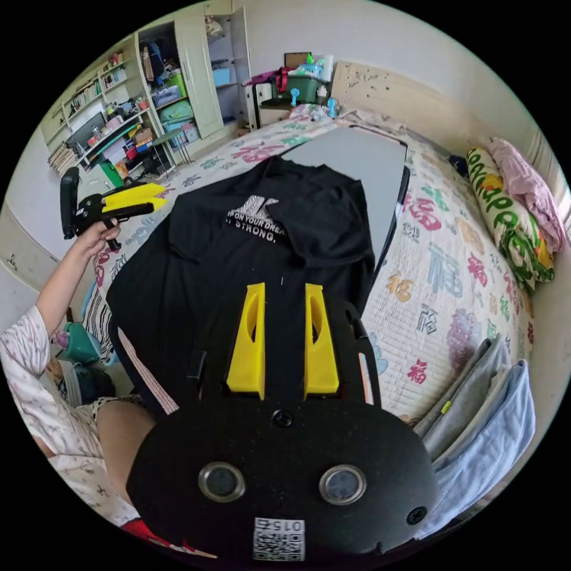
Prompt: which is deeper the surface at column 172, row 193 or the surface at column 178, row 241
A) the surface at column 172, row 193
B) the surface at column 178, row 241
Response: A) the surface at column 172, row 193

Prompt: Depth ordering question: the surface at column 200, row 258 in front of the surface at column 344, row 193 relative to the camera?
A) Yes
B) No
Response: A) Yes

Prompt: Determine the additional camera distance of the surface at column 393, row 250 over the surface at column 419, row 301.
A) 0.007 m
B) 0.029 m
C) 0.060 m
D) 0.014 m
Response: C) 0.060 m

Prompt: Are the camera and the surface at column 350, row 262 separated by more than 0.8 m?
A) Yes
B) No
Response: B) No

